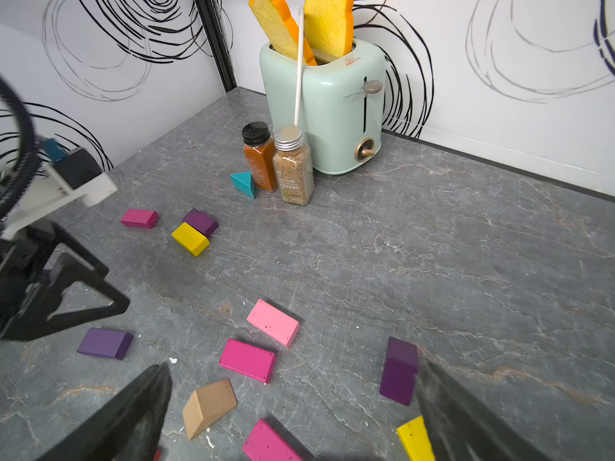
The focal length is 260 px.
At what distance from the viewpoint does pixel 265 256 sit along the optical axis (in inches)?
15.23

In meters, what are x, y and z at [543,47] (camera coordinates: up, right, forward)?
(0.229, 0.317, 0.365)

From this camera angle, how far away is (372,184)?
0.450 metres

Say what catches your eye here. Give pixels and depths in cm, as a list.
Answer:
- purple triangle (398, 368): 26.1 cm
- teal triangle (244, 183): 44.7 cm
- small yellow block (413, 437): 23.7 cm

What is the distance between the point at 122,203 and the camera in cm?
49.7

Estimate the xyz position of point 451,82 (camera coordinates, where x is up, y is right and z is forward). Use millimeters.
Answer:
(235, 243, 452)

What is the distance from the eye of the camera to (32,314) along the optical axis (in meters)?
0.189

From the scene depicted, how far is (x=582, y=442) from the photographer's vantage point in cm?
23.9

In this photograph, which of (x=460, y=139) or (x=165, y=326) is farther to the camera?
(x=460, y=139)

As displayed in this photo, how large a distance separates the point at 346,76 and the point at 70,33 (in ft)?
1.886

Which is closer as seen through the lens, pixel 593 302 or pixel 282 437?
pixel 282 437

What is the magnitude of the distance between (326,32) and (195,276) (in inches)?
15.61

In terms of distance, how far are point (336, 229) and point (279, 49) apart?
29.0 centimetres

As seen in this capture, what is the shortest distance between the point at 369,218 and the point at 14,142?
27.79 inches

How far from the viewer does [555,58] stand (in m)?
0.364

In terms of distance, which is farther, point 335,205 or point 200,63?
point 200,63

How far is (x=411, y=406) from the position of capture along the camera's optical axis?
10.36 inches

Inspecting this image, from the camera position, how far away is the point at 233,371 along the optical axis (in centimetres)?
29.7
